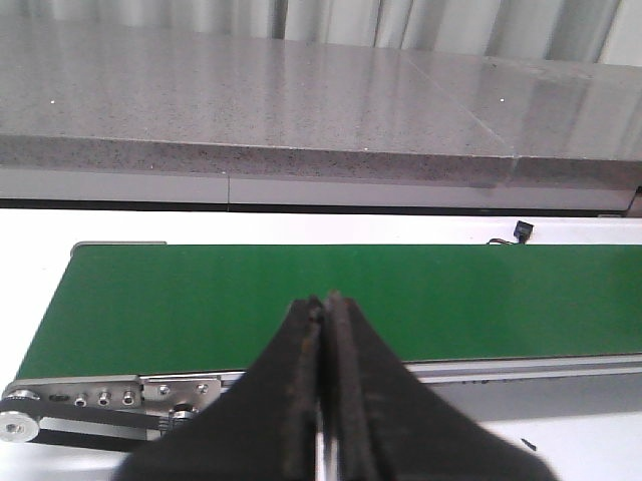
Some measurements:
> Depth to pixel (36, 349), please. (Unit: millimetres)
The camera is 331 mm from pixel (36, 349).
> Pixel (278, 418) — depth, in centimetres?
Its depth is about 6.7 cm.
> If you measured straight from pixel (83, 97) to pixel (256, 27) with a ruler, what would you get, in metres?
Estimated: 0.574 m.
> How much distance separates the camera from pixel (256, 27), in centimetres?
Approximately 114.5 cm.
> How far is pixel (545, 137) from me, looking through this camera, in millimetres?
That's 735 mm.
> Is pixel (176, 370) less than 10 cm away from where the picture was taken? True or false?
False
